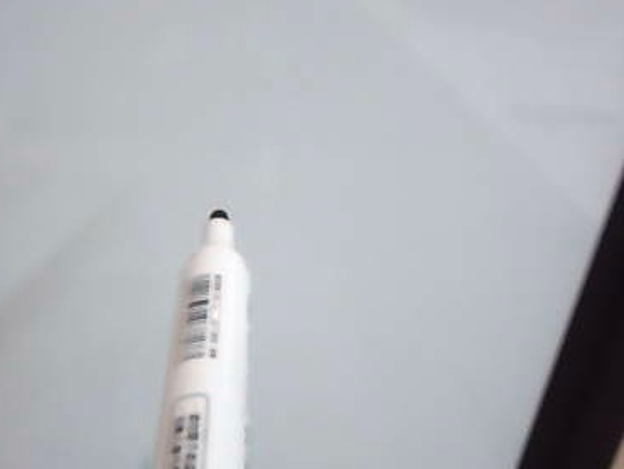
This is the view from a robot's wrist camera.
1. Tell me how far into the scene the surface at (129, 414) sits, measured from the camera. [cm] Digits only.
35.7
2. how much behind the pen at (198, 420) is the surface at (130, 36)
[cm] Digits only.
18.4
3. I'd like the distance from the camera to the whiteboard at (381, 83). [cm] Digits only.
30.0
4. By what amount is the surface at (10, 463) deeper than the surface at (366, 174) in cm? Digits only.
5.2
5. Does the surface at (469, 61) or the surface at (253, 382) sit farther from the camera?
surface at (253, 382)
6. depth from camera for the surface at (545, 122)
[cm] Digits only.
31.0
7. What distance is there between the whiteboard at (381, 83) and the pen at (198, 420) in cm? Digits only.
21.8
